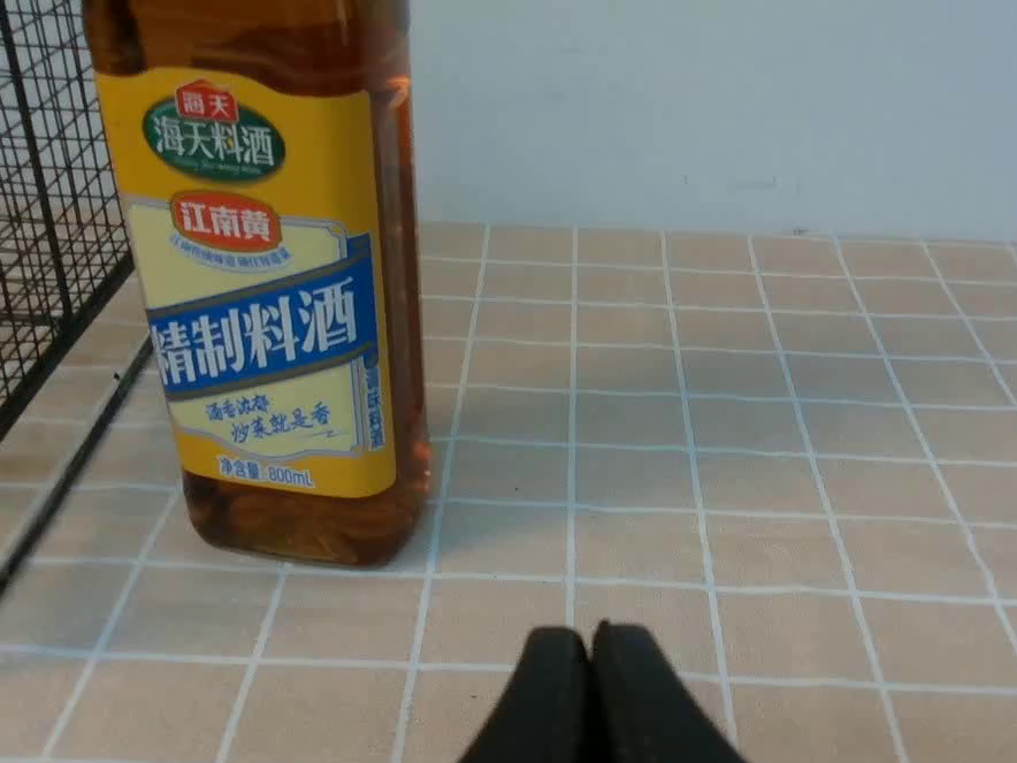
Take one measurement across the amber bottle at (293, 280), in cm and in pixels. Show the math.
True size ≈ 7.5 cm
Endpoints: (143, 288), (417, 274)
Size in pixels = √((417 − 143)² + (288 − 274)²) = 274 px
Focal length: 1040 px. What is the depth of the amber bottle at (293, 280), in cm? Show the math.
Depth = focal length × true size / size in pixels = 1040 × 7.5 / 274 = 28.5 cm
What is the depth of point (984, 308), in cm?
51.8
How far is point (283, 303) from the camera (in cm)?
28.5
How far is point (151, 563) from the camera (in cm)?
35.3
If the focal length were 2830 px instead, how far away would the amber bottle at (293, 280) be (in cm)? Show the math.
Depth = focal length × true size / size in pixels = 2830 × 7.5 / 274 = 77.5 cm
